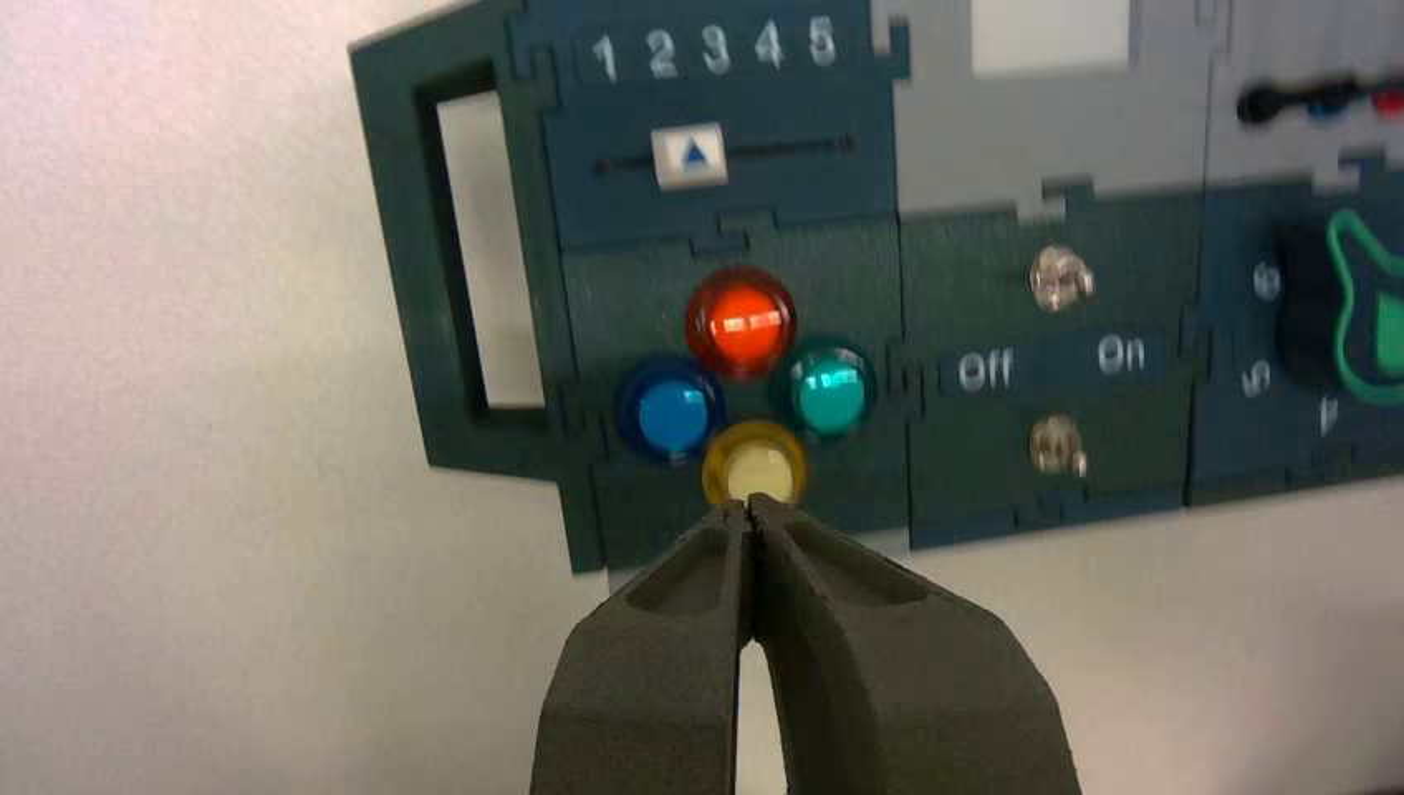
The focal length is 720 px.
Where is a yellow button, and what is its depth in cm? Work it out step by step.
Position in the image: (752, 464)
Opposite edges: (704, 462), (805, 462)
Size in pixels = 805 − 704 = 101 px
Physical size ≈ 3.1 cm
Depth = focal length × physical size / size in pixels = 720 × 3.1 / 101 = 22.1 cm
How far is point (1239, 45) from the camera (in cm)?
21.2
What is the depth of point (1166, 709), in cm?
37.1
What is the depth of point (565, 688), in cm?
7.2
